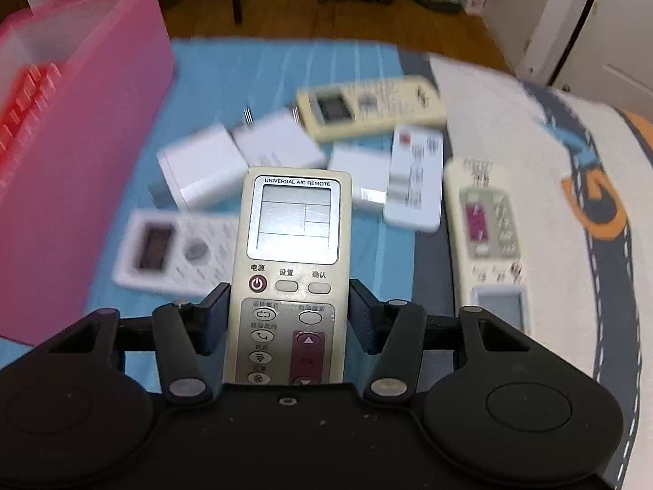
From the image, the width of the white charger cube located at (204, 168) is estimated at 2.1 in.
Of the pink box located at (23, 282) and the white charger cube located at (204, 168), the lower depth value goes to the pink box.
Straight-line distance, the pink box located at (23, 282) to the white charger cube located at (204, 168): 5.5 in.
